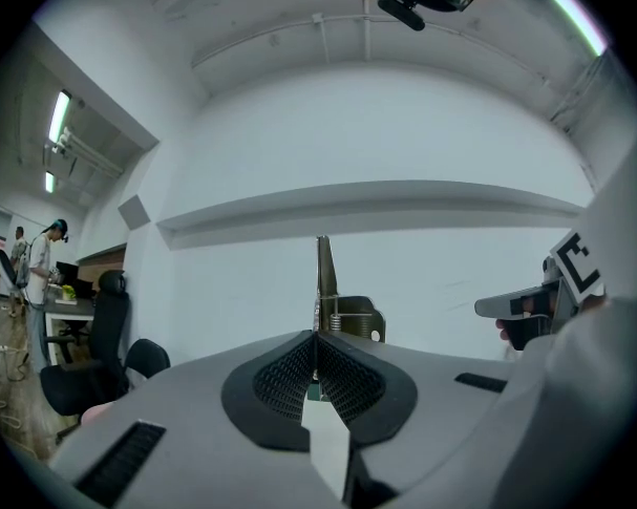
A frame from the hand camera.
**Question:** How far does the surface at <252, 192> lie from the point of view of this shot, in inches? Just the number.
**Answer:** 25.9

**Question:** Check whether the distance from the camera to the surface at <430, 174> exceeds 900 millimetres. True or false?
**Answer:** False.

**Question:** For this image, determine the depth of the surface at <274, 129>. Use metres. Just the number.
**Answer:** 0.752

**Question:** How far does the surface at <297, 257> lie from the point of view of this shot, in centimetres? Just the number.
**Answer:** 72.8

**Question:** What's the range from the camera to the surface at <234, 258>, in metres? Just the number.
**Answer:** 0.780

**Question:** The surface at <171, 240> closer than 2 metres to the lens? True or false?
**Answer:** True.

